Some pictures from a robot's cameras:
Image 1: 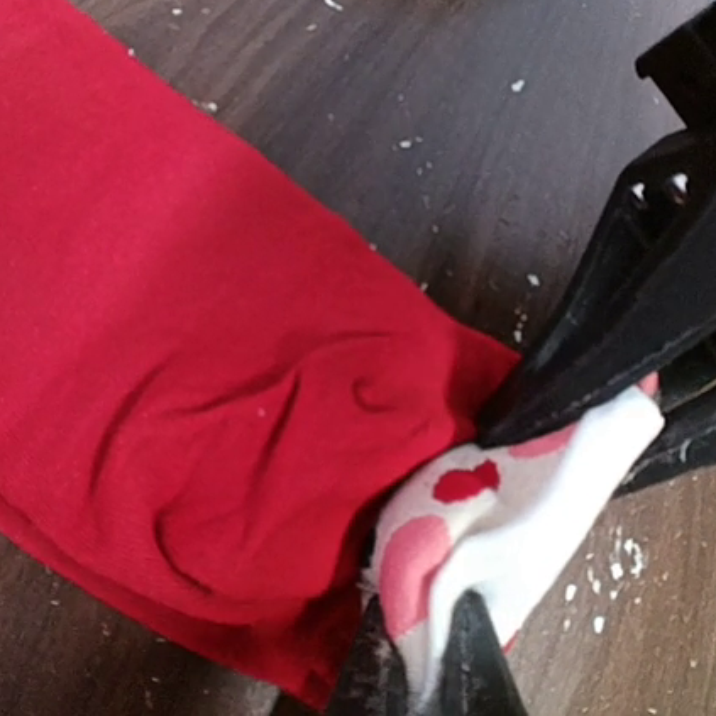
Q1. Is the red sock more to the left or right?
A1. left

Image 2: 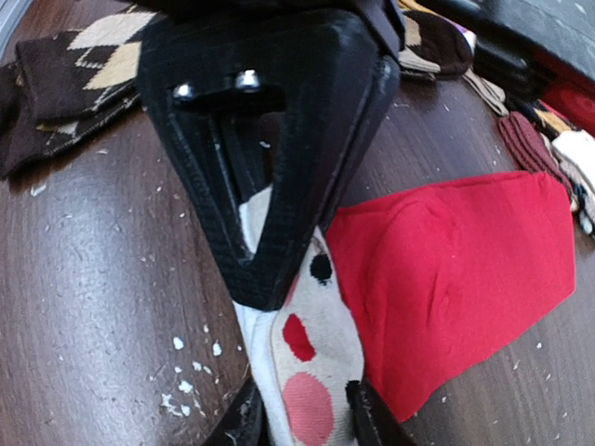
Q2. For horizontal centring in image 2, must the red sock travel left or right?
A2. left

